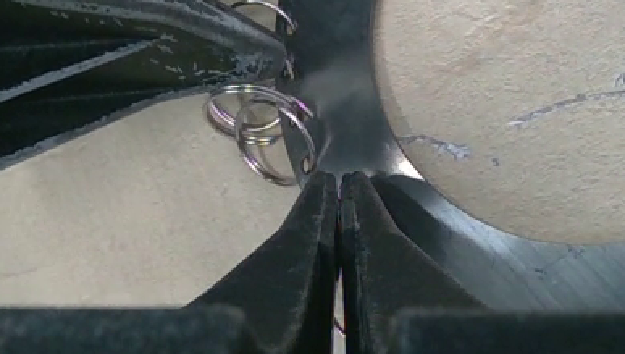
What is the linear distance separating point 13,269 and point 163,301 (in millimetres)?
65

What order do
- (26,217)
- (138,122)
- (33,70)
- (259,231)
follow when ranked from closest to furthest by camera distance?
(33,70) < (259,231) < (138,122) < (26,217)

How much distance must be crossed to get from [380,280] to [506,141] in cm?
6.5

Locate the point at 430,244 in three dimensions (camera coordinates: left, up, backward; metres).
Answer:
(-0.025, -0.014, -0.149)

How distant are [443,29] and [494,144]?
0.090 feet

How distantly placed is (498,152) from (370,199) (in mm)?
35

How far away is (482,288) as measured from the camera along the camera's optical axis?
0.469ft

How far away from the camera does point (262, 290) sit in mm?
86

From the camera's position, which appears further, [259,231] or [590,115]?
[259,231]

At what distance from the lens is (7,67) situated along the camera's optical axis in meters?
0.128

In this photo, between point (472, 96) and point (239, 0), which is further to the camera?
point (239, 0)

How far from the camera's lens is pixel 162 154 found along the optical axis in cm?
19.5

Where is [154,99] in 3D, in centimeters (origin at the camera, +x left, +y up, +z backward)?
(3.5, 1.7, -15.6)

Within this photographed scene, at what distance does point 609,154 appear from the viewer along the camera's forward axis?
0.429 ft

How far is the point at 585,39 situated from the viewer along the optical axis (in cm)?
13.3

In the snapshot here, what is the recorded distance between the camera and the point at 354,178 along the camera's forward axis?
0.454ft

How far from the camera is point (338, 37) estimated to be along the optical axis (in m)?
0.162

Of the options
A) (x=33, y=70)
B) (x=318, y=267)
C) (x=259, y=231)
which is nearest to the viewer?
(x=318, y=267)

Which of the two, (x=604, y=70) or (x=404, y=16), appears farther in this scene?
(x=404, y=16)

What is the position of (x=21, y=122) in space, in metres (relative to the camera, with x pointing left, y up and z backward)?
(0.059, 0.011, -0.146)

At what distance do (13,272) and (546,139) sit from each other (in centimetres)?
17.2

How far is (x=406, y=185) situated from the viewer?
15.2 centimetres
